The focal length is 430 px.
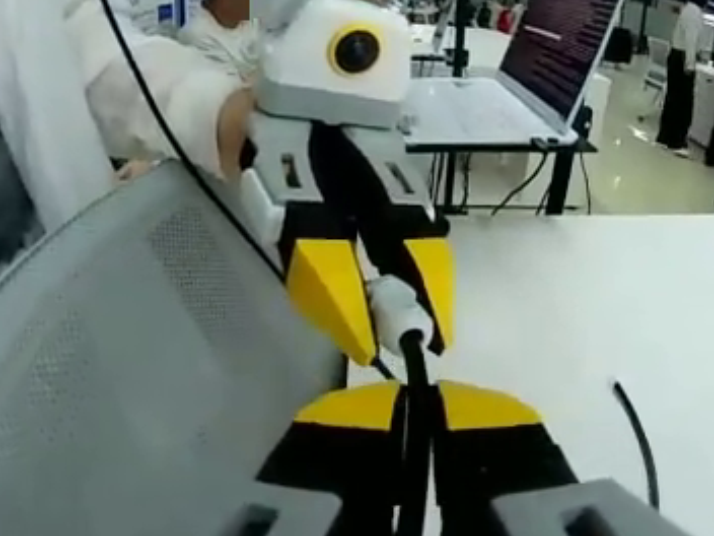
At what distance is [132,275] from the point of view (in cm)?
23.1

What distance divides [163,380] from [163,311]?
0.140 ft

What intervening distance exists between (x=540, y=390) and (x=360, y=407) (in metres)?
0.324

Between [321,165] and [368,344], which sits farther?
[321,165]

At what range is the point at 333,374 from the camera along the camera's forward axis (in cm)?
39.9

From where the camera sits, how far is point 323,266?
0.150 metres

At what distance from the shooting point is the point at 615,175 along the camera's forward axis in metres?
2.486

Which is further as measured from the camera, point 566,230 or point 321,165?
point 566,230

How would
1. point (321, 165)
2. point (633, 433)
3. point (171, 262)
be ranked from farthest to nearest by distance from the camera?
point (633, 433) → point (171, 262) → point (321, 165)

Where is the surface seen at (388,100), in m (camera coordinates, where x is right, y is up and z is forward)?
(0.014, 0.083, 0.202)

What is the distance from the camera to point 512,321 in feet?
1.451

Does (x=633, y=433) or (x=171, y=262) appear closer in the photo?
(x=171, y=262)

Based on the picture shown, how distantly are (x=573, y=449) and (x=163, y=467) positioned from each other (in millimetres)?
307

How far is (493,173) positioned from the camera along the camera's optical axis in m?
2.318

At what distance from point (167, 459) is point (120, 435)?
34mm

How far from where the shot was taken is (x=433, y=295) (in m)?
0.156

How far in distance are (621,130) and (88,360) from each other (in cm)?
424.8

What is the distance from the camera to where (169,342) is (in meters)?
0.247

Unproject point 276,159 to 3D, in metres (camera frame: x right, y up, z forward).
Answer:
(-0.035, 0.045, 0.178)

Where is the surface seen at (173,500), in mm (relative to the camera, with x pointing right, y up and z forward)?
(-110, -138, 206)

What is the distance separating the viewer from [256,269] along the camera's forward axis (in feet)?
1.137

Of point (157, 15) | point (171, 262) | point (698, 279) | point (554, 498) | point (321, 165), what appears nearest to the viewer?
point (554, 498)

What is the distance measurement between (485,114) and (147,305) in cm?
53.1
